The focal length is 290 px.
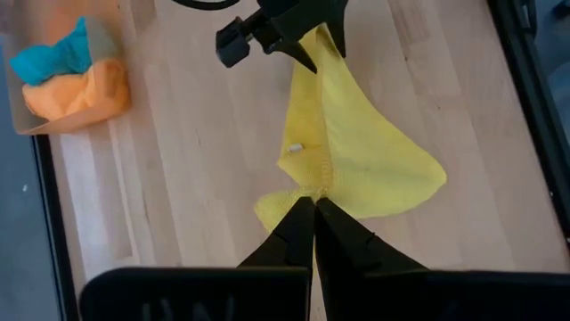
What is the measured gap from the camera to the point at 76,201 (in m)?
0.511

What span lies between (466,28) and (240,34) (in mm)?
254

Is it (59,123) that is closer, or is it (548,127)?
(548,127)

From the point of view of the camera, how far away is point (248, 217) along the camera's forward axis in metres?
0.405

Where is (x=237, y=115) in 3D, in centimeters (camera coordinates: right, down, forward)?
(-7.1, -6.9, 41.2)

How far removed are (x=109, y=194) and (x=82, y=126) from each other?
0.416ft

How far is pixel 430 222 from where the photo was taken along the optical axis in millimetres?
332

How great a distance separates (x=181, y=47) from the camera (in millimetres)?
444

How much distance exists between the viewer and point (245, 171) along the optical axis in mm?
407

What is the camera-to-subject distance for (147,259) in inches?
18.12

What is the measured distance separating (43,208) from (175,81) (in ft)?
1.119

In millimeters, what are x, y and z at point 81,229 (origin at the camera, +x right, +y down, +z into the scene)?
(-365, 117, 506)

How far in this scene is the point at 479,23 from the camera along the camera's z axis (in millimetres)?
319

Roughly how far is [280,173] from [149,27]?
32.6 cm

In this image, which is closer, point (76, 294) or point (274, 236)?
point (274, 236)

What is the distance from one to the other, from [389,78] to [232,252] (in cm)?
31.3

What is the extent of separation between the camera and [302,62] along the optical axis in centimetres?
31.7

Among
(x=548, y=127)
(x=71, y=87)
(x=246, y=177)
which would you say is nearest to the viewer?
(x=548, y=127)

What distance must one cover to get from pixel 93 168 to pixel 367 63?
477mm

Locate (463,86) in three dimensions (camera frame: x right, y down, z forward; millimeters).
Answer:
(199, -88, 323)

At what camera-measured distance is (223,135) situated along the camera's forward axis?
1.374ft

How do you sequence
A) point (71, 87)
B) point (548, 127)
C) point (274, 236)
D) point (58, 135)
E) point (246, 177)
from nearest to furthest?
point (274, 236) < point (548, 127) < point (246, 177) < point (71, 87) < point (58, 135)
